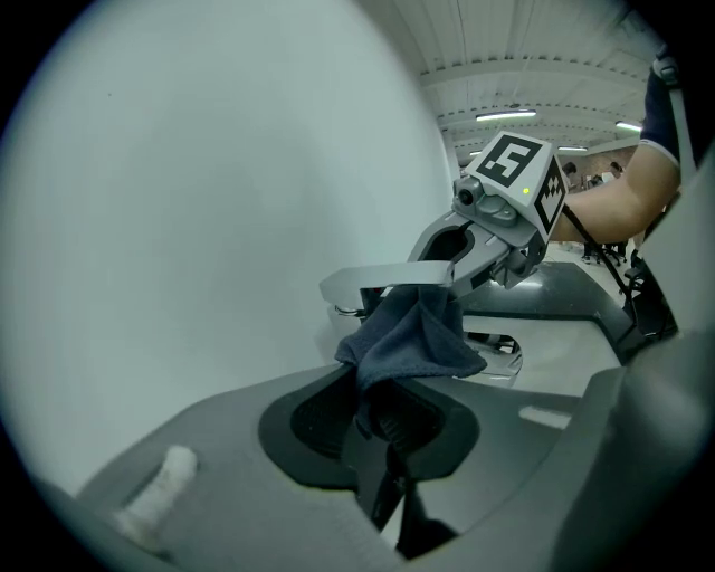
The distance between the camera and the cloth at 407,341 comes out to 4.2 inches.
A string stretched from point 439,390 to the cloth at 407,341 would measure 1.6 inches.
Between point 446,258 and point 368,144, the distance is 10.7 inches.
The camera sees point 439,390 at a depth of 2.8 inches.
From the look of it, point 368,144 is 10.9 inches from the camera.
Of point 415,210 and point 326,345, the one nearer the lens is point 326,345.
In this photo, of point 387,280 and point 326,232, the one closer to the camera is point 387,280.
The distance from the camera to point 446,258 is 7.4 inches.
